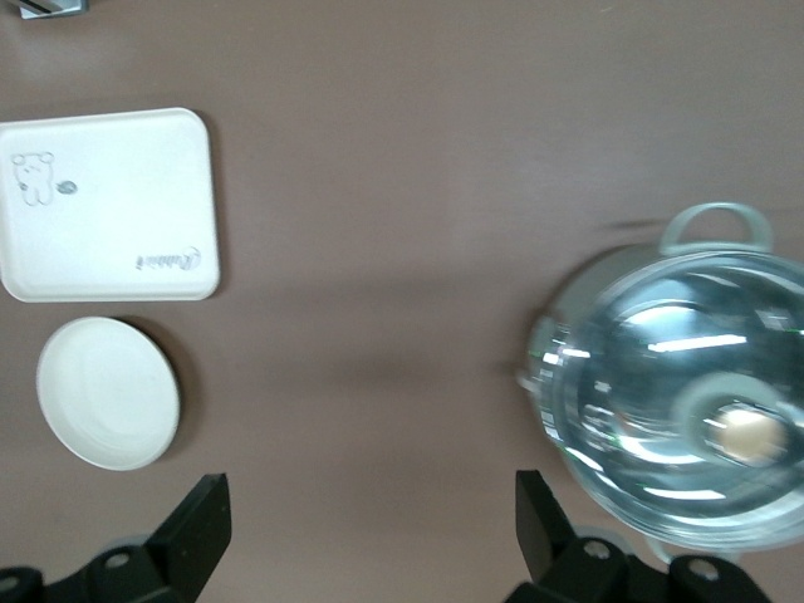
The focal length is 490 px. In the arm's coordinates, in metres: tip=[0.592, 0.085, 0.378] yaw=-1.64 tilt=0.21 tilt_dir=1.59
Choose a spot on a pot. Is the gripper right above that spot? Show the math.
Pot: pixel (680, 427)
Going straight down, the gripper lands at: (462, 311)
Offset right in the picture ~ 0.169 m
Offset up in the picture ~ -0.055 m
Picture right, in the arm's axes = (cos(yaw), sin(yaw)) = (cos(-1.64), sin(-1.64)) = (-0.069, -0.998)
Picture up, in the arm's axes = (-sin(yaw), cos(yaw)) = (0.998, -0.069)
Move = offset right * picture right + offset up * picture up = 0.169 * (-0.069, -0.998) + (-0.055) * (0.998, -0.069) = (-0.067, -0.165) m
Target = tip + move = (0.592, 0.085) + (-0.067, -0.165) = (0.525, -0.080) m
Length of the move = sqrt((-0.067)**2 + (-0.165)**2) = 0.178 m
Lined up (within 0.02 m)? 0.178 >= 0.02, so no
